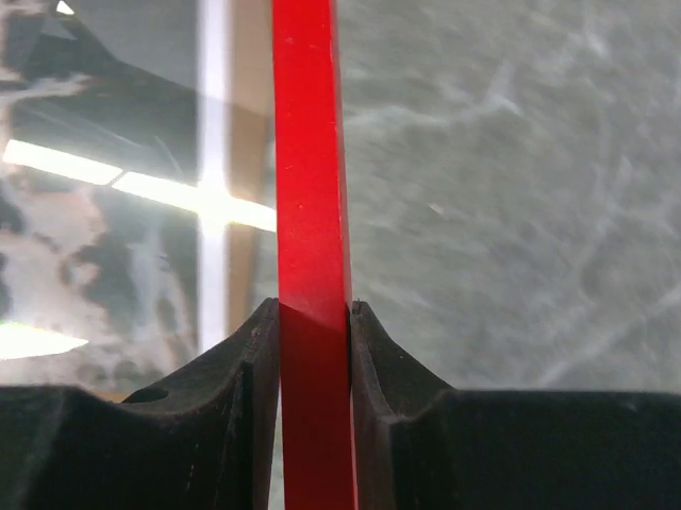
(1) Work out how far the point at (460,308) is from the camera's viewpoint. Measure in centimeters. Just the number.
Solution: 29.2
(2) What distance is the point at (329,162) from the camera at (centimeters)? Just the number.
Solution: 14.0
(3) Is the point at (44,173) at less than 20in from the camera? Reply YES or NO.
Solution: YES
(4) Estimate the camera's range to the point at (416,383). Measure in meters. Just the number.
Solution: 0.081
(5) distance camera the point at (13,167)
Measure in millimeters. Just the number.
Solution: 272
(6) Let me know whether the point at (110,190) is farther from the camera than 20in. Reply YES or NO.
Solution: NO
